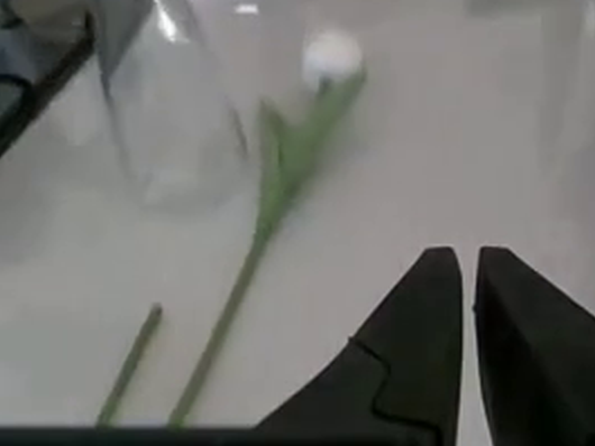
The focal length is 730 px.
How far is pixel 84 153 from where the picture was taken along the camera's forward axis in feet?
1.28

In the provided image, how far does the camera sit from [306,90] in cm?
39.7

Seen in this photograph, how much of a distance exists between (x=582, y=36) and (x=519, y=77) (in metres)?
0.06

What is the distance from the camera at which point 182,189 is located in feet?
1.14

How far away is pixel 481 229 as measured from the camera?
0.32m

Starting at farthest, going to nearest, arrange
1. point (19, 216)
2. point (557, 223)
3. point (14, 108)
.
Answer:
point (14, 108) → point (19, 216) → point (557, 223)

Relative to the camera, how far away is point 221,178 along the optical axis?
0.35 meters

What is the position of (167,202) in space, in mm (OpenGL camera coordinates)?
(-59, 10, -351)

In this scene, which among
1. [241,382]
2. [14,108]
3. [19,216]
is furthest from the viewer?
[14,108]

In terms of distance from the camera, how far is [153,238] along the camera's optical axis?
0.34 meters

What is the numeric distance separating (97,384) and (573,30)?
330mm

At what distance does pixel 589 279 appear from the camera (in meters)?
0.29

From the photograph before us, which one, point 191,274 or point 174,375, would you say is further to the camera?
point 191,274

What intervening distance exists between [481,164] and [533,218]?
0.04 m

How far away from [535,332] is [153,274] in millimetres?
265

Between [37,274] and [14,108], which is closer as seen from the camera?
[37,274]

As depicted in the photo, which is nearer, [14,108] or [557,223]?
[557,223]

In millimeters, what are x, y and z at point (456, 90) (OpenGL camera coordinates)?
(89, 74, -392)

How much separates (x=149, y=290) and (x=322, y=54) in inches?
6.04

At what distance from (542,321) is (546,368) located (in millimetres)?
11

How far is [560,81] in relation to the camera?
1.271 ft

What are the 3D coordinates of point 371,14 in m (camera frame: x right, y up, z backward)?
(0.048, 0.136, -0.460)

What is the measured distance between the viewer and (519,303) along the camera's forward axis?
3.24 inches
